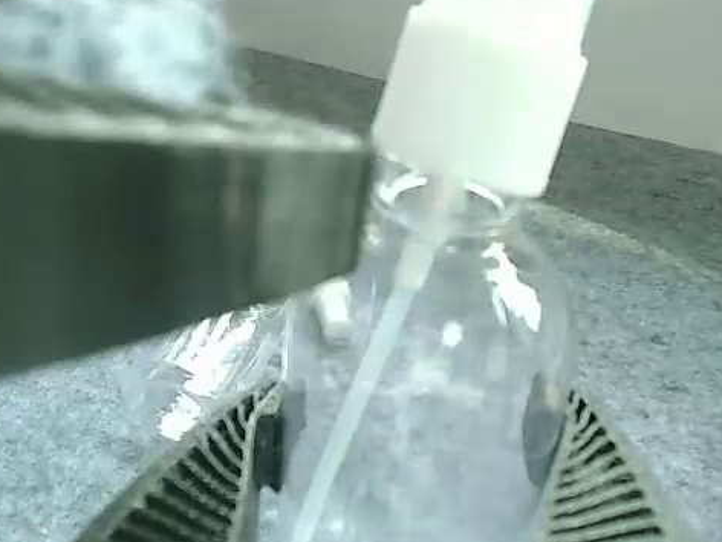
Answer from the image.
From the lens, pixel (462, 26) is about 3.3 in away.
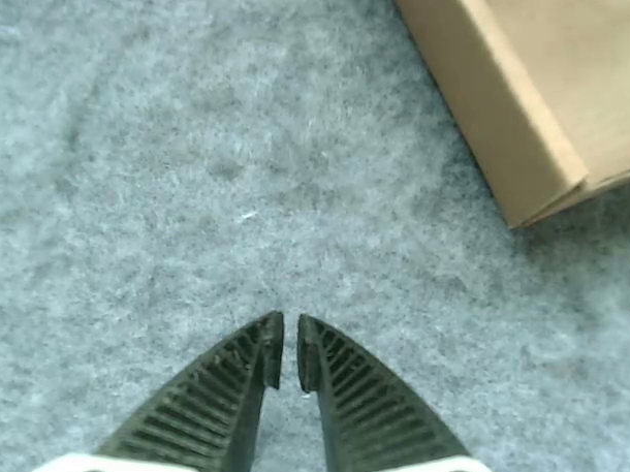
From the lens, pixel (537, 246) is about 5.5 in away.
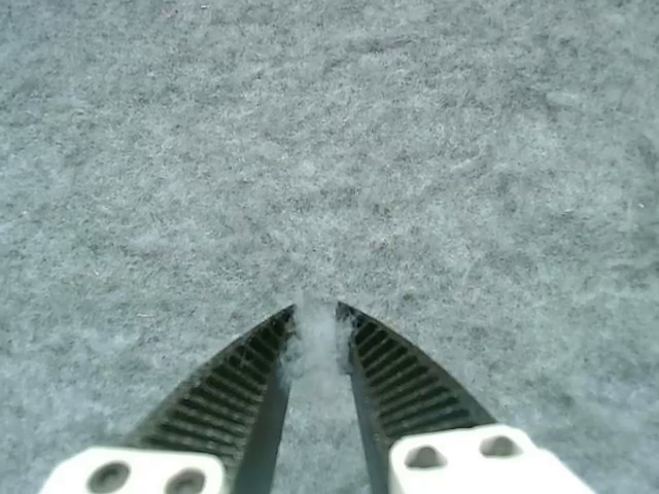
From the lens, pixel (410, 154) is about 6.8 in away.
